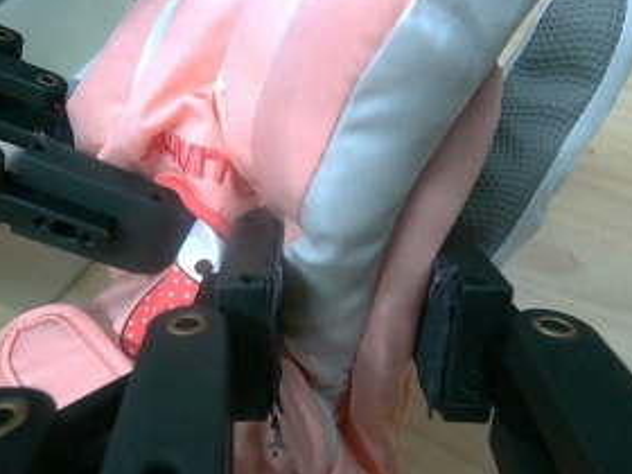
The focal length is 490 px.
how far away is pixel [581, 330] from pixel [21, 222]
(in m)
Around 0.097 m
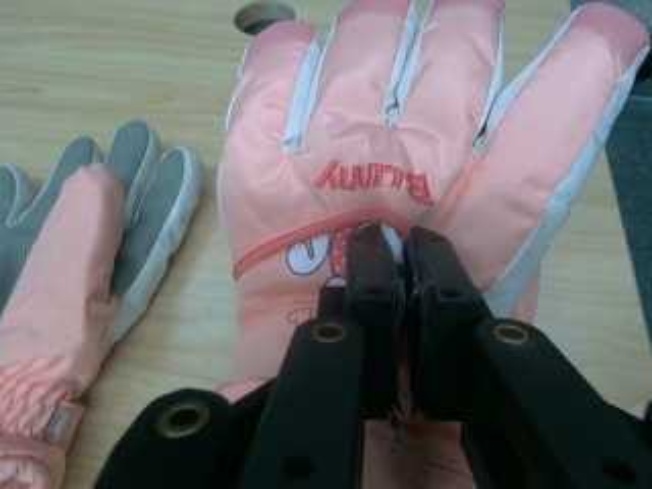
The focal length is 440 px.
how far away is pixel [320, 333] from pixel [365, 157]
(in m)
Around 0.067 m
